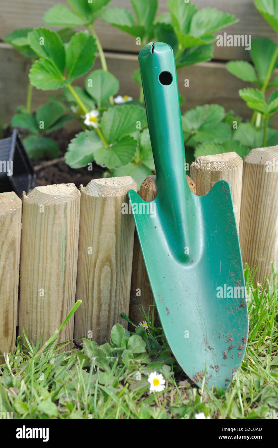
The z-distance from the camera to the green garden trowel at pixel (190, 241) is 0.541 metres.
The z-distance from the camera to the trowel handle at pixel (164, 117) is 0.524 metres.
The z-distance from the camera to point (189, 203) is 0.546 metres.
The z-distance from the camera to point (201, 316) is 0.521 metres.
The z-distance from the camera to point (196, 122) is 0.729 metres.
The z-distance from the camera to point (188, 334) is 0.511 metres.
